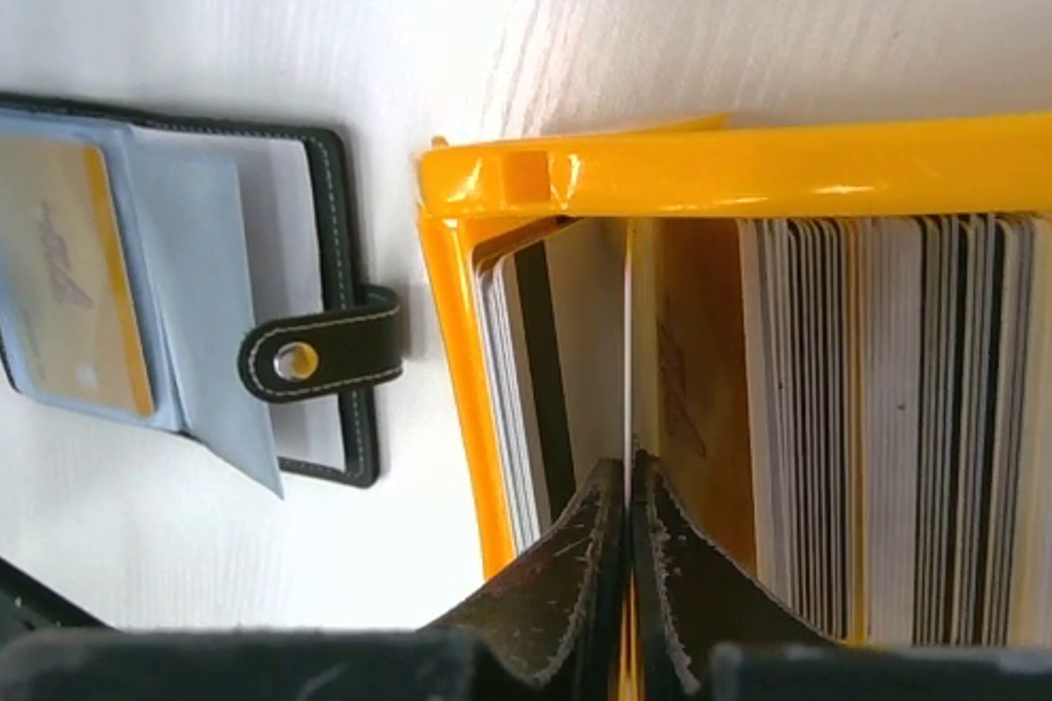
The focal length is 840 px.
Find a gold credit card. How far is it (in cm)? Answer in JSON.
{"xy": [45, 185], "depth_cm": 24.7}
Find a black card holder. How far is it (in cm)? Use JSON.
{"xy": [338, 353], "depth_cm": 20.6}
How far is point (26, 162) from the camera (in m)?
0.246
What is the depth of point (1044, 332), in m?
0.132
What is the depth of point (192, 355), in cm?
24.9
